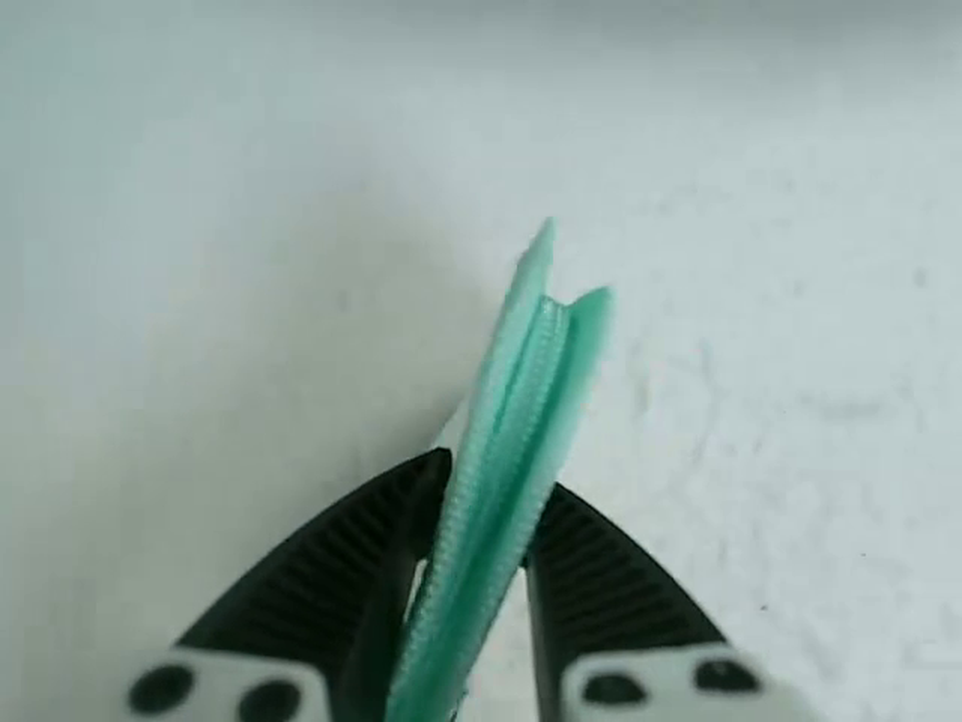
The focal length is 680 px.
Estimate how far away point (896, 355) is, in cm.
28.1
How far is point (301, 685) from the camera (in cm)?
7.7
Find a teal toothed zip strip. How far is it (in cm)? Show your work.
Pixel: (496, 470)
Endpoints: (454, 466), (547, 496)
Apparent size = sqrt((547 - 454)^2 + (496 - 466)^2) = 98 px
True size ≈ 1.8 cm
Distance = focal length * true size / apparent size = 680 * 1.8 / 98 = 12.5 cm
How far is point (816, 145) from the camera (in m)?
0.302
